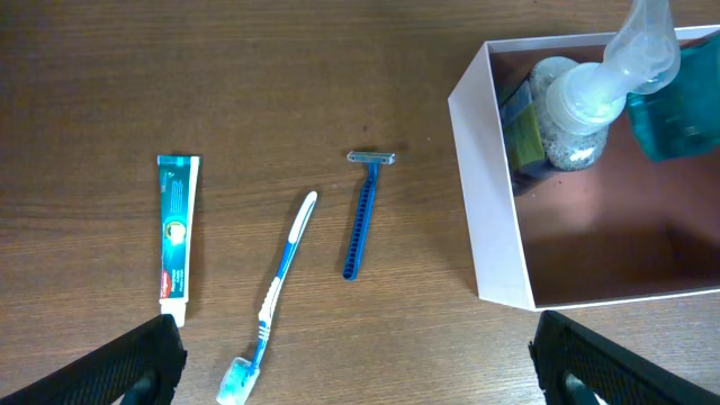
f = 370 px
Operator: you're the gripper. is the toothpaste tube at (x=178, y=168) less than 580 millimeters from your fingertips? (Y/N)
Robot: Y.
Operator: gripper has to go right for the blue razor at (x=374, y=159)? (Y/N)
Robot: Y.
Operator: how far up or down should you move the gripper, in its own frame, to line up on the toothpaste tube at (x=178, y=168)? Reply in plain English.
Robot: In gripper coordinates, the vertical correction needed to align with the toothpaste tube at (x=178, y=168) is 40 millimeters down.
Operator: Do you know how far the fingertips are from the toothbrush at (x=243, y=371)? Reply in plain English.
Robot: The straight-line distance between the gripper tips and the toothbrush at (x=243, y=371) is 238 millimeters.
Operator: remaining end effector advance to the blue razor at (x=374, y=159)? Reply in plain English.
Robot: Looking down the gripper's axis, the fingertips are behind the blue razor at (x=374, y=159) by 243 millimeters.
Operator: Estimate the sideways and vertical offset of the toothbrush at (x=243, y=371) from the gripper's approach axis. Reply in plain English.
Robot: To line the gripper up with the toothbrush at (x=243, y=371) in its own frame, it should move 93 millimeters left and 176 millimeters down.
